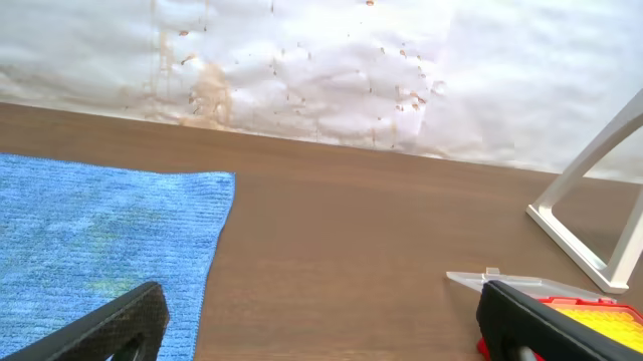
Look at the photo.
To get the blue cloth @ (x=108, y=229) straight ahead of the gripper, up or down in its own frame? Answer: Down
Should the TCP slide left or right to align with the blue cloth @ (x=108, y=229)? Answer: Left
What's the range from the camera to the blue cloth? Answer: 33.9 centimetres
